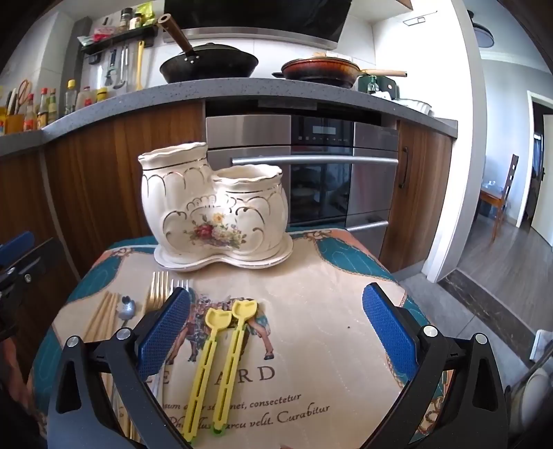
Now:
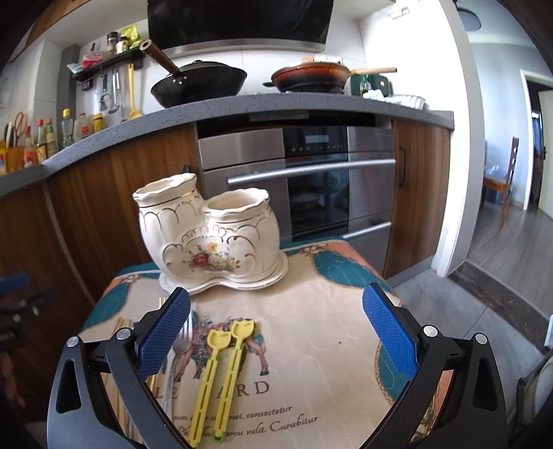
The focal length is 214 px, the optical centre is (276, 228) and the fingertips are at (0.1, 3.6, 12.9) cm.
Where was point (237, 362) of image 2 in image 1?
[239, 344]
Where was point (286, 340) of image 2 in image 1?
[292, 323]
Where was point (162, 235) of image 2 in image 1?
[166, 200]
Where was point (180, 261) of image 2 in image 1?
[182, 231]
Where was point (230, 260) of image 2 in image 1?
[236, 233]
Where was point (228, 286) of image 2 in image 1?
[229, 263]
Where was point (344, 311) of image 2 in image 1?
[351, 296]
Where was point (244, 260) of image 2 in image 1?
[251, 235]
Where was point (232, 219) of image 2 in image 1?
[244, 189]
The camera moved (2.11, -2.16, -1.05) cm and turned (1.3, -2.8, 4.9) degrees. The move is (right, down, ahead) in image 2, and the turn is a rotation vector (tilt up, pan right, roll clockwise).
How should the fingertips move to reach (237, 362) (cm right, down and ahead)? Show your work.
Same point in image 1: (239, 344)
Lens distortion: too large to triangulate
Depth ~ 16.8 cm
Right of the camera ~ -3.7 cm
Down from the camera ~ 12.5 cm
Offset = (right, down, depth) - fingertips = (-3.7, 12.5, 16.8) - (0.1, 3.6, 12.9) = (-3.8, 8.9, 3.9) cm
Between the fingers? no
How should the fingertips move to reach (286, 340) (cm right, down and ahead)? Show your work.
Same point in image 1: (292, 323)
Lens distortion: significant, but it mostly cancels in the depth
Without the rotation = (292, 323) rotated by (-1.3, 2.8, -4.9) degrees = (311, 327)
Parallax in x = 311 - 286 = 25 px
Pixels from centre = 311 - 276 = 35 px
Depth = (focal length * move right - pixels from centre * move ahead) / parallax = (214 * 2.11 - 35 * (-1.05)) / 25 = (451.54 - (-36.75)) / 25 = 488.29 / 25 = 19.5 cm
Right of the camera ~ 1.0 cm
Down from the camera ~ 11.3 cm
Offset = (right, down, depth) - fingertips = (1.0, 11.3, 19.5) - (0.1, 3.6, 12.9) = (0.9, 7.7, 6.6) cm
Between the fingers? no
